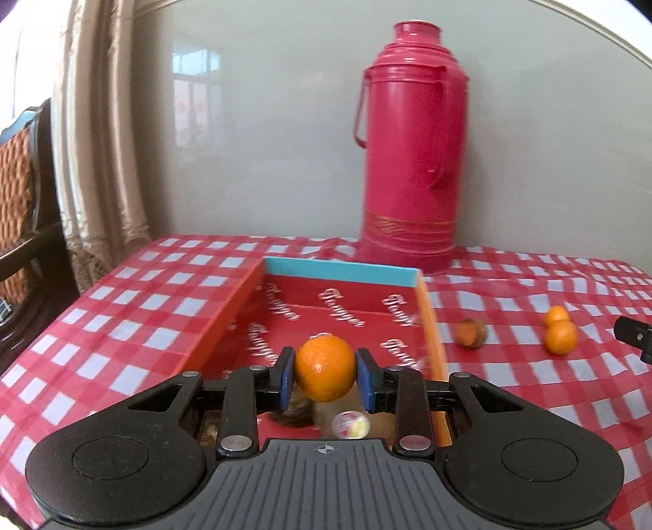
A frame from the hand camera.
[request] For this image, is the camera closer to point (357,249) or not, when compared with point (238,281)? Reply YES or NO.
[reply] NO
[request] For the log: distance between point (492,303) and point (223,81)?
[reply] about 56.9 centimeters
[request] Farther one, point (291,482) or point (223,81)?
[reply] point (223,81)
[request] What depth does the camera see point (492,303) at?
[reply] about 34.1 centimeters
